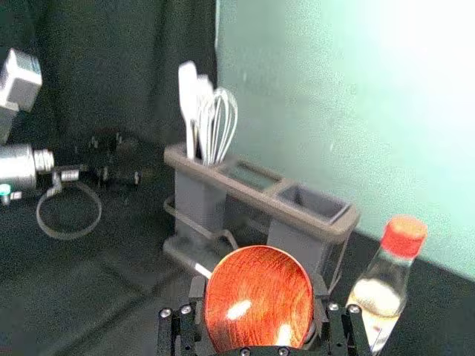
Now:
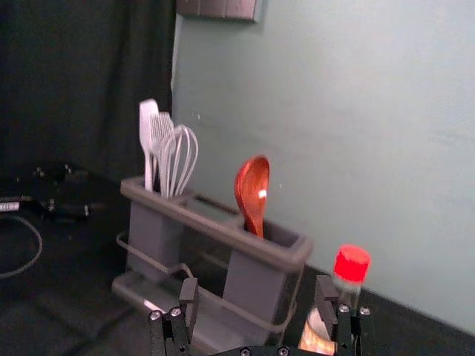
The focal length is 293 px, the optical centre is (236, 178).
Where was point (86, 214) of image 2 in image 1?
[136, 181]
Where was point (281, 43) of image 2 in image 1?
out of view
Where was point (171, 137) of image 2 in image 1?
[209, 103]
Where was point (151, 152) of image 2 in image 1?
[191, 118]
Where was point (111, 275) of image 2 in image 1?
[162, 237]
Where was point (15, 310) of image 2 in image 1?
[83, 265]
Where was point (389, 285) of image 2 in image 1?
[450, 252]
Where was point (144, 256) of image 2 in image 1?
[189, 222]
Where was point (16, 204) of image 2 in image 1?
[76, 172]
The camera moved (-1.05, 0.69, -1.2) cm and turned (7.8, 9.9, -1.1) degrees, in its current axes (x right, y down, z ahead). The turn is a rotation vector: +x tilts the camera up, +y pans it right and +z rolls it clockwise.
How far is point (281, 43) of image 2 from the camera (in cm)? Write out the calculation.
In image 1: out of view, so can't triangulate
Depth by eye: about 78.6 cm
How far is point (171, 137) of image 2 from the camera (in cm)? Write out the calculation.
In image 1: (209, 103)
Lens distortion: small
Corrected for the turn = (209, 103) rotated by (-7.8, -9.9, 1.1) degrees = (159, 142)
Shift in x = 159 - 171 = -12 px
Pixels from centre = 159 - 236 = -77 px
Depth = (focal length * move right - pixels from centre * move ahead) / shift = (293 * (-1.05) - (-77) * (-1.2)) / (-12) = (-307.65 - 92.4) / (-12) = -400.05 / (-12) = 33.3 cm
